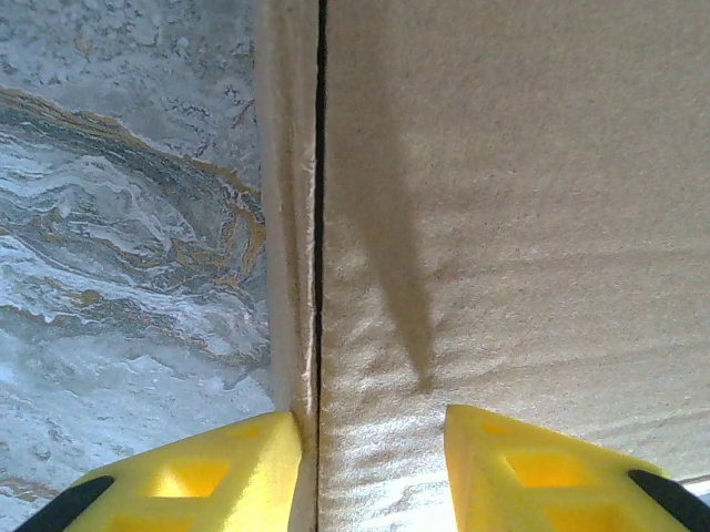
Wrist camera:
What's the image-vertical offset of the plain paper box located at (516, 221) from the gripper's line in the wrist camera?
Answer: Up 2.8cm
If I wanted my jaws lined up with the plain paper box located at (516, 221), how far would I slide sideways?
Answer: Right 4.5cm
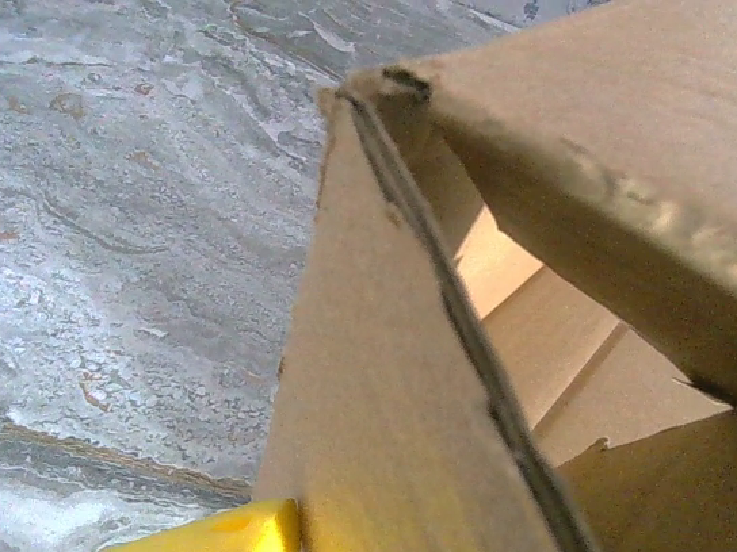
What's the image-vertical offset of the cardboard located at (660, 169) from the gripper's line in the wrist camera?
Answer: Up 6.2cm
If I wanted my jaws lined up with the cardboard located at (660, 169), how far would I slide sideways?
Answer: Right 2.4cm
